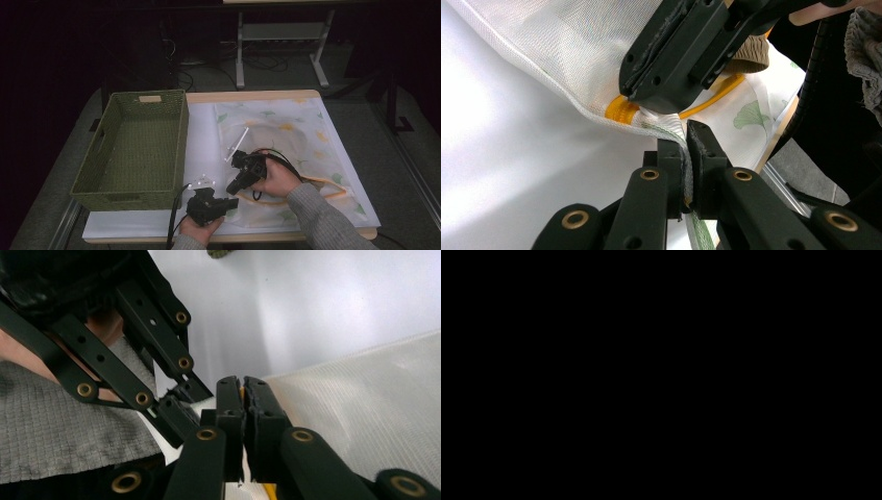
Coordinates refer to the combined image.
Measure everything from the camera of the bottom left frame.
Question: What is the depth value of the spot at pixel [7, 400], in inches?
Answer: Estimated at 10.8 in.

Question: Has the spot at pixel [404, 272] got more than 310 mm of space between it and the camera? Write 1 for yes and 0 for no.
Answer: 0

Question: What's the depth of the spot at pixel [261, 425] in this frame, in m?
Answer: 0.090 m.

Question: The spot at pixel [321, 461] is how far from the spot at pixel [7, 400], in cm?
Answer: ~34.4 cm

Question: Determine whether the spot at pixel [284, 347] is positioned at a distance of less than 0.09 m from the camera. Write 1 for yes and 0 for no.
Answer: 0

